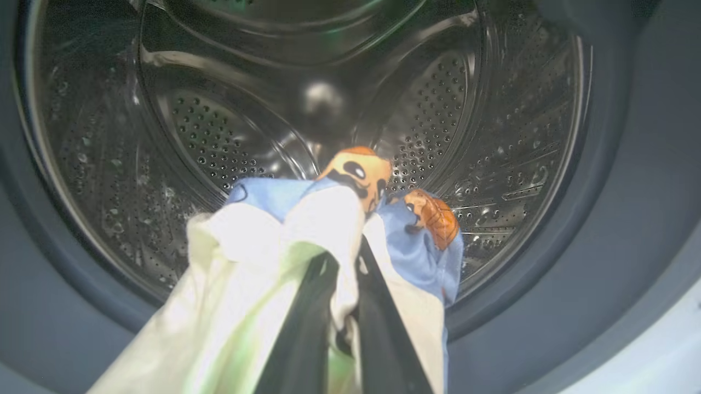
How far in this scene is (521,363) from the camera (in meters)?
0.15

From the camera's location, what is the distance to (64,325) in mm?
131

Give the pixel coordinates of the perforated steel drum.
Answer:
(219, 126)

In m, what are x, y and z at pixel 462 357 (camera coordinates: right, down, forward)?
(0.074, 0.111, 0.178)

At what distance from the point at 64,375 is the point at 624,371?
11.42 inches

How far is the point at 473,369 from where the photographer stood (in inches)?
6.62

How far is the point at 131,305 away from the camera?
0.598 ft

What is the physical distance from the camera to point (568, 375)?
0.430 ft

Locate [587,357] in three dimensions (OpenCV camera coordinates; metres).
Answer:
(0.115, 0.081, 0.126)

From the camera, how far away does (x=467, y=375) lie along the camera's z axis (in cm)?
16.8

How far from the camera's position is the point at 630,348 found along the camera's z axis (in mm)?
133

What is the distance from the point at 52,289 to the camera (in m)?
0.14

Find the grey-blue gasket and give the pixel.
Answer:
(630, 192)

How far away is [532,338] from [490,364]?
0.03 m
